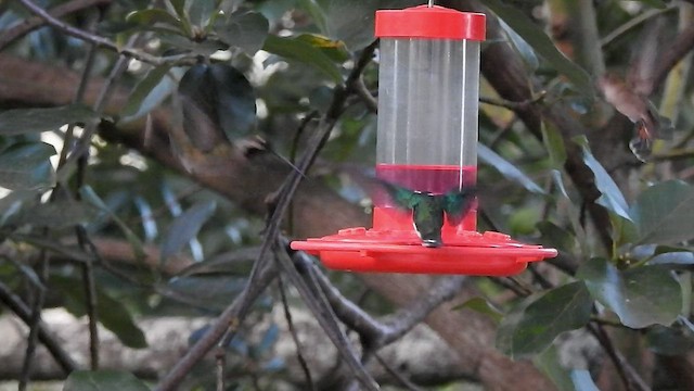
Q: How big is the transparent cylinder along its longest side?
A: approx. 0.17 meters
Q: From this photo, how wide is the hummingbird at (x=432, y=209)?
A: approx. 0.06 meters
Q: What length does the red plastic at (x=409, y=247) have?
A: approx. 0.18 meters
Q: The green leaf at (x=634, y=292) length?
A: approx. 0.08 meters
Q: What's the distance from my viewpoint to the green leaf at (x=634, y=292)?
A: approx. 1.32 meters
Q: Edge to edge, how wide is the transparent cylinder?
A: approx. 0.09 meters
